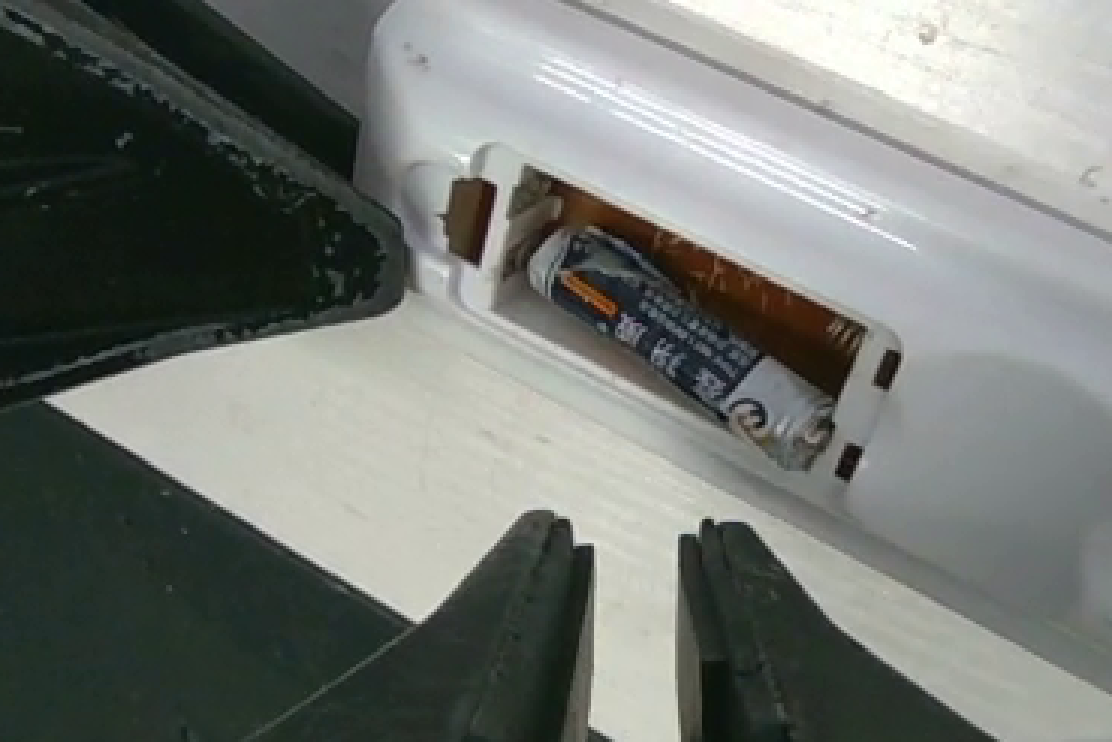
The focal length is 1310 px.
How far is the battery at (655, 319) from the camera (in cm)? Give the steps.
Actual size ≈ 4.2 cm
Edge pixels: (548, 242), (827, 444)
Apparent size = √((827 - 548)² + (444 - 242)²) = 344 px
Distance from the camera = focal length × actual size / apparent size = 1310 × 4.2 / 344 = 16.0 cm
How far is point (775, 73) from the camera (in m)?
0.16
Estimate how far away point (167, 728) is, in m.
0.28
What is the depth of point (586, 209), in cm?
16.2
